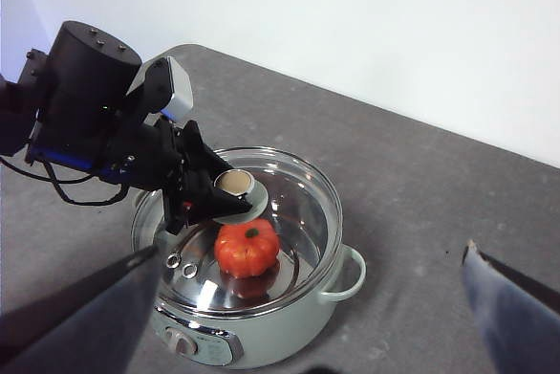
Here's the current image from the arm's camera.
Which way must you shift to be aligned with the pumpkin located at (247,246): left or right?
Left.
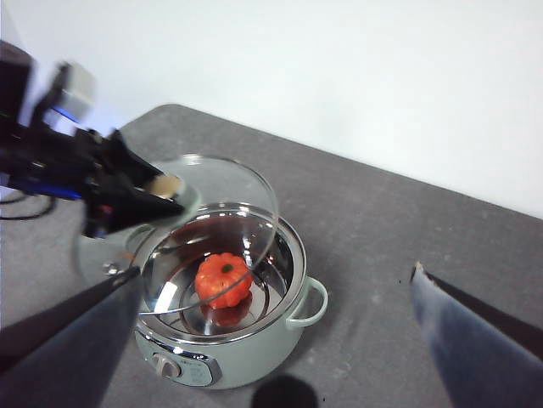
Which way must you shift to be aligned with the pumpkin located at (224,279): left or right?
Left.
